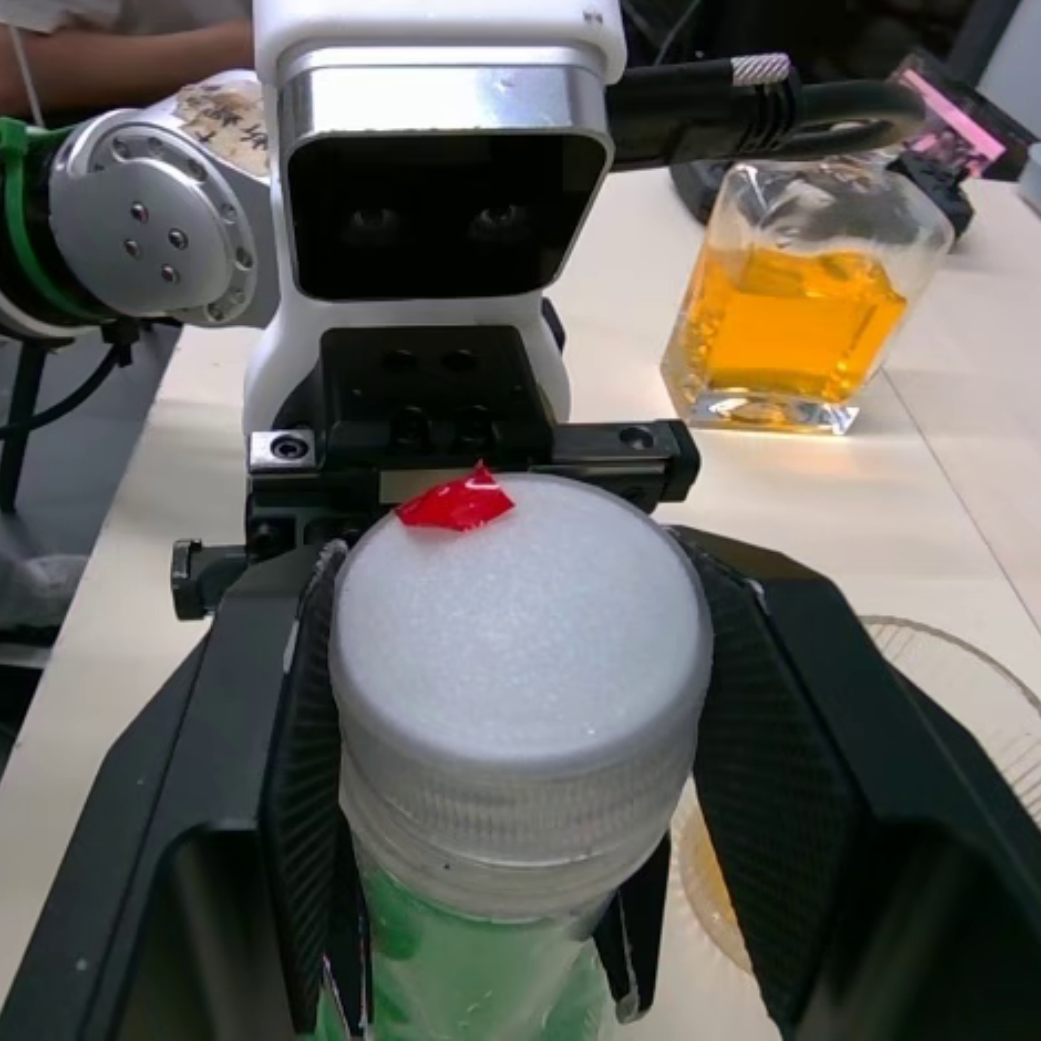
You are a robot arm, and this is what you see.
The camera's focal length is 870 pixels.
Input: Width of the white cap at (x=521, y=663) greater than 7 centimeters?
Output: nope
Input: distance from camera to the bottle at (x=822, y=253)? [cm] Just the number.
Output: 37.8
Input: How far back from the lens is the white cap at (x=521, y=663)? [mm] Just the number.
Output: 80
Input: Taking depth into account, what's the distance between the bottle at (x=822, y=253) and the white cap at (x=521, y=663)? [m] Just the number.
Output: 0.364
